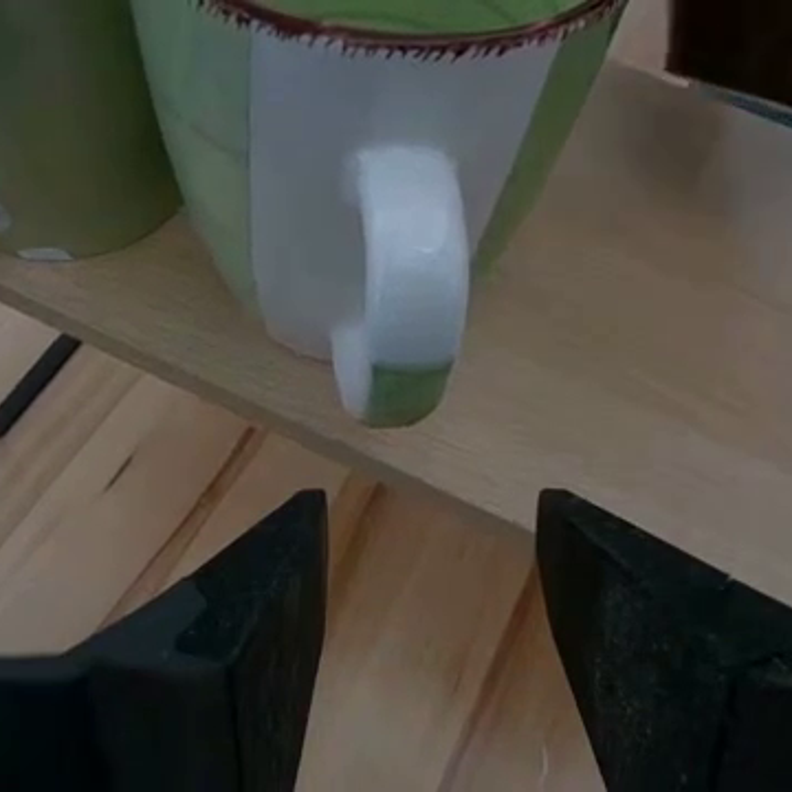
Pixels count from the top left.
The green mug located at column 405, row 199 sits 11 centimeters from the camera.
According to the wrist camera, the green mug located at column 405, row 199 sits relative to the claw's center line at 5 centimeters up.
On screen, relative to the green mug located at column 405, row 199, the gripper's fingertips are lower.
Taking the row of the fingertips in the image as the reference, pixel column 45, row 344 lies above it.
